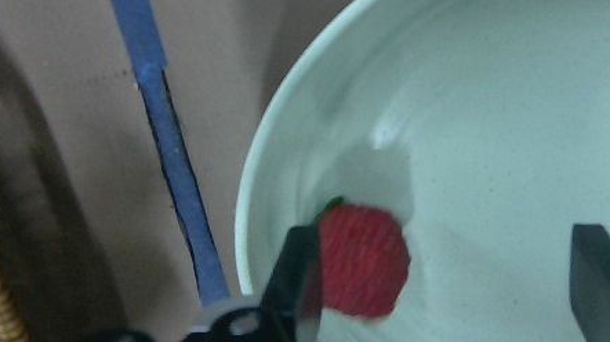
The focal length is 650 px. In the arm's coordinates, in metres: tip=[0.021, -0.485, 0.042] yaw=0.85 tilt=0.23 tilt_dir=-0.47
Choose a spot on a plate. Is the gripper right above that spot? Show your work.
Plate: pixel (606, 57)
Going straight down, the gripper lands at: (435, 181)
Error right in the picture ≈ 0.046 m
Error up in the picture ≈ 0.037 m
Picture right, in the arm's axes = (cos(yaw), sin(yaw)) = (cos(0.85), sin(0.85)) = (0.660, 0.751)
Picture up, in the arm's axes = (-sin(yaw), cos(yaw)) = (-0.751, 0.660)
Move = error right × picture right + error up × picture up = 0.046 × (0.660, 0.751) + 0.037 × (-0.751, 0.660) = (0.003, 0.059) m
Target = tip + move = (0.021, -0.485) + (0.003, 0.059) = (0.024, -0.426) m
Length of the move = √(0.003² + 0.059²) = 0.059 m
Lined up (within 0.02 m)? 0.059 ≥ 0.02, so no
